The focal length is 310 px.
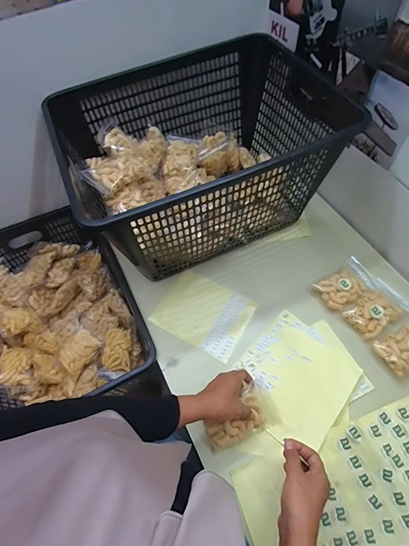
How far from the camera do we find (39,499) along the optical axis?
0.196 metres

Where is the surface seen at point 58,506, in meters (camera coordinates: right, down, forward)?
(-0.097, 0.154, 0.202)

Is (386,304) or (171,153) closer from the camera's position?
(386,304)

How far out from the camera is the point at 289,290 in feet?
2.420

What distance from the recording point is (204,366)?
25.79 inches

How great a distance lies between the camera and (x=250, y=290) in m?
0.745

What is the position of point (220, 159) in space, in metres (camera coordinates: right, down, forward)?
(0.045, -0.315, 0.847)

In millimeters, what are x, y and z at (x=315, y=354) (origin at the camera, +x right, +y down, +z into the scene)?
(231, 171, 639)

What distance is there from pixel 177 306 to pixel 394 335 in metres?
0.475

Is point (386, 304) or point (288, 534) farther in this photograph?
point (386, 304)

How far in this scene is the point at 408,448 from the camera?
0.522 metres

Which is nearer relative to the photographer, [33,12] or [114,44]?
[33,12]

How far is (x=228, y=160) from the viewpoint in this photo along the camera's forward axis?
2.826 ft

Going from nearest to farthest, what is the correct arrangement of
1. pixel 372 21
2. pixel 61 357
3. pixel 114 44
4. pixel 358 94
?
pixel 372 21
pixel 358 94
pixel 114 44
pixel 61 357

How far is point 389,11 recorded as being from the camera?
506 mm

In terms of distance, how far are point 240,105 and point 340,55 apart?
288mm

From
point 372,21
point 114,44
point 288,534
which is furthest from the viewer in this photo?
point 114,44

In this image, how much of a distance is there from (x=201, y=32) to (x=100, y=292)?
73.6cm

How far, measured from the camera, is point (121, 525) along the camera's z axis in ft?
0.720

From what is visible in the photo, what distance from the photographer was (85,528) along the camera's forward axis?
20.4cm

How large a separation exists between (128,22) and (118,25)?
0.079 feet

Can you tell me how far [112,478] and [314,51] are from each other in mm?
848

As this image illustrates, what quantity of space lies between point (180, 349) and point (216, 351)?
0.264 feet
